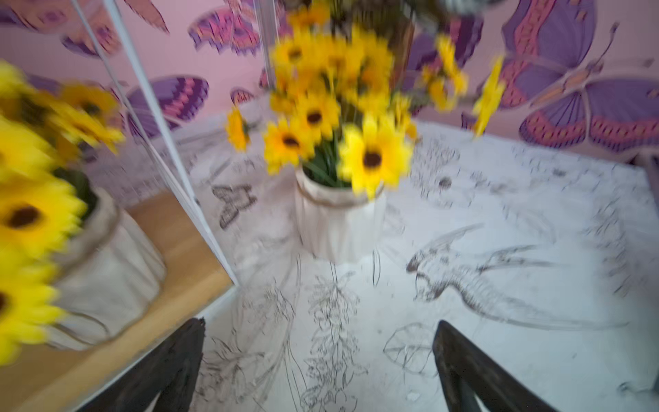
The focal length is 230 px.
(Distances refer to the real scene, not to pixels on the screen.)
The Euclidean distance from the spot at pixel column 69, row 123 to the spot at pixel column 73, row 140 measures 1 cm.
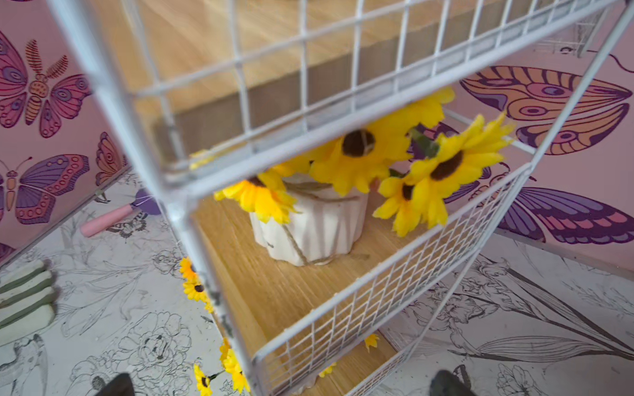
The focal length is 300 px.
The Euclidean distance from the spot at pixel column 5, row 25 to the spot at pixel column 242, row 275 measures 65 cm.
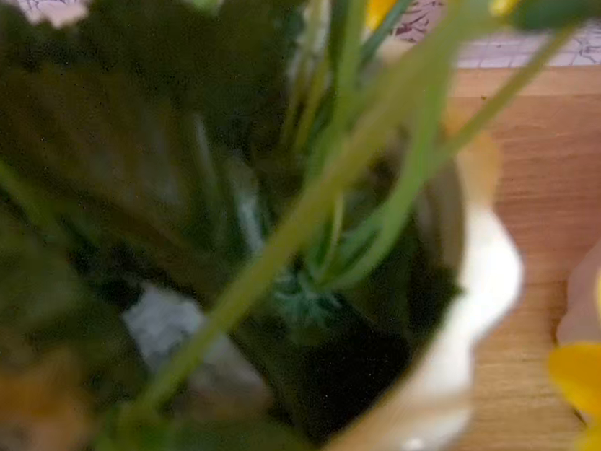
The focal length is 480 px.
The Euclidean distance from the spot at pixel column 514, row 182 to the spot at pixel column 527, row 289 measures 4 cm.
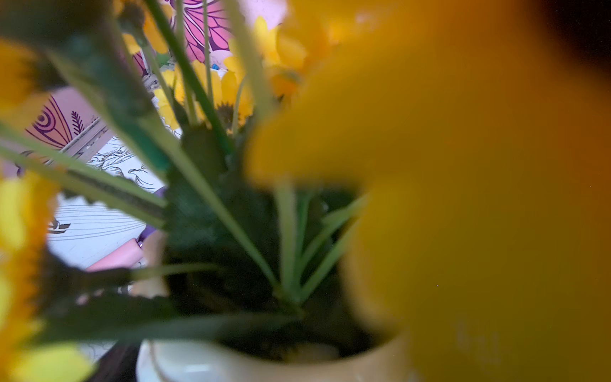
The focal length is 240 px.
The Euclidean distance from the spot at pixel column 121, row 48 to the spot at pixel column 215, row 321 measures 7 cm.
